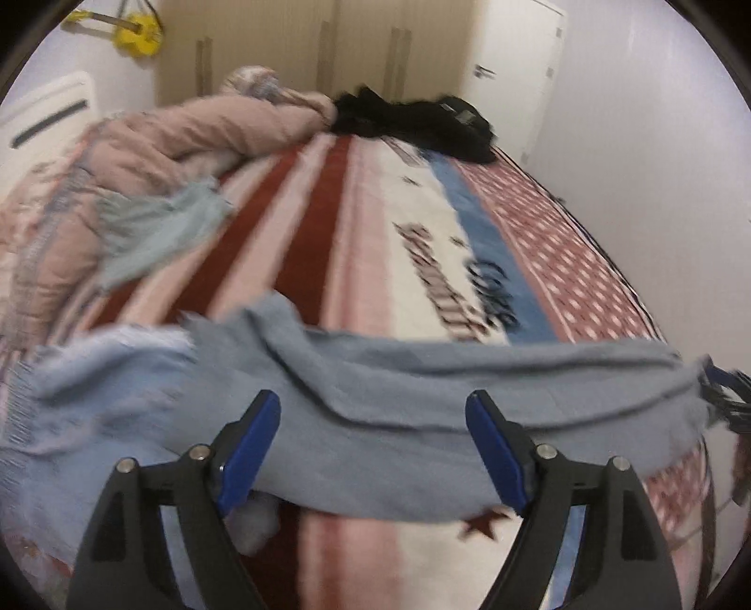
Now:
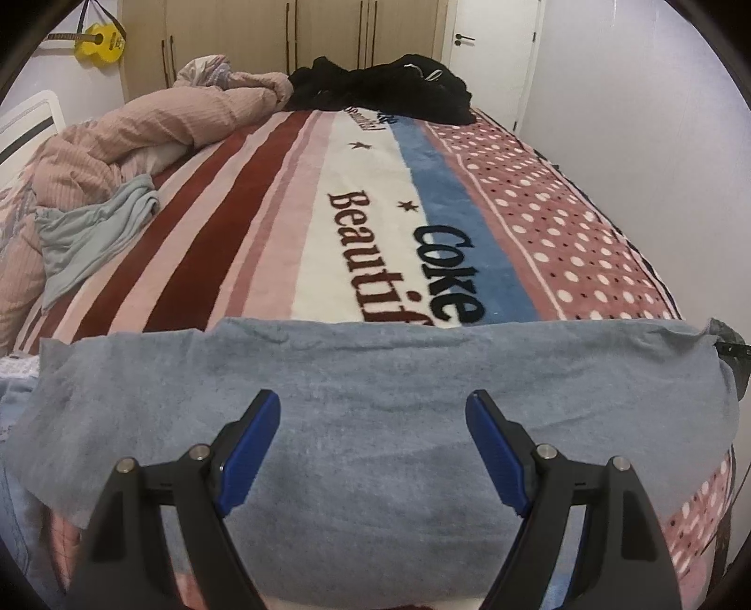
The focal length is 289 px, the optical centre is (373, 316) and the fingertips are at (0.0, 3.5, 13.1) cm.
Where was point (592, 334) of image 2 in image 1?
[589, 349]
